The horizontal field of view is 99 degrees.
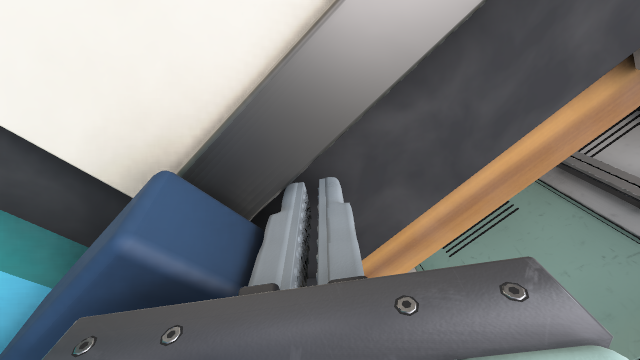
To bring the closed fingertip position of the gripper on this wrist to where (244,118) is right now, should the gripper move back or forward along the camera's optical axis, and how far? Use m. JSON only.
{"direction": "back", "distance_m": 0.030}

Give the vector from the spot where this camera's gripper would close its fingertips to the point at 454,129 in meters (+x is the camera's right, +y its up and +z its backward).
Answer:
(0.084, 0.039, -0.013)

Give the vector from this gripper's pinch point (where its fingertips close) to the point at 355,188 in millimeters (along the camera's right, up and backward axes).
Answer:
(25, 3, -22)

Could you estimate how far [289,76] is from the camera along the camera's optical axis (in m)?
0.117

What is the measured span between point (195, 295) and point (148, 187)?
41 millimetres

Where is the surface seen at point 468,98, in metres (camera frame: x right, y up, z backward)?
(0.085, 0.047, -0.157)

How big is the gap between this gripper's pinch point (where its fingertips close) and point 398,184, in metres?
0.060

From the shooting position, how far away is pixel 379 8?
4.34 inches

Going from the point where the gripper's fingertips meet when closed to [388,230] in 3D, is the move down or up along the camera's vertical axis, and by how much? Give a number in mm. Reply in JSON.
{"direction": "down", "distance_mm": 28}

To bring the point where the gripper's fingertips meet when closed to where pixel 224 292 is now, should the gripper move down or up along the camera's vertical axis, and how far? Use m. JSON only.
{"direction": "down", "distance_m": 0.028}

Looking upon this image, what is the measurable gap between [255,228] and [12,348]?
8.5cm

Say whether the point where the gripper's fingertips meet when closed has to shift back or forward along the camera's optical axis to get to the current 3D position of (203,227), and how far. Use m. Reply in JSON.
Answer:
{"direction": "back", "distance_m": 0.052}

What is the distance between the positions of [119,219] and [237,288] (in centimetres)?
4.5

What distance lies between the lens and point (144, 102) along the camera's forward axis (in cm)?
12.3

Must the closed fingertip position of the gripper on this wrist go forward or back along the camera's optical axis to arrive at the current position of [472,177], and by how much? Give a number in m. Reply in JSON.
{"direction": "forward", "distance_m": 0.051}

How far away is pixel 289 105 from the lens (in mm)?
123

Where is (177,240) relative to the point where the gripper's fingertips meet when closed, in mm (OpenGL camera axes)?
(-42, -10, 65)

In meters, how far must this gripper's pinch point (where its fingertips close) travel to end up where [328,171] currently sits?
0.020

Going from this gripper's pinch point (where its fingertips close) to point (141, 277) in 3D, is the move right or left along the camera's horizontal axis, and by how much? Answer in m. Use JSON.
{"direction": "left", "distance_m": 0.049}

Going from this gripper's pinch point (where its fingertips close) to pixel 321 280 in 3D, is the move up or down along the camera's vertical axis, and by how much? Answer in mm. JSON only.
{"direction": "down", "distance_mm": 22}
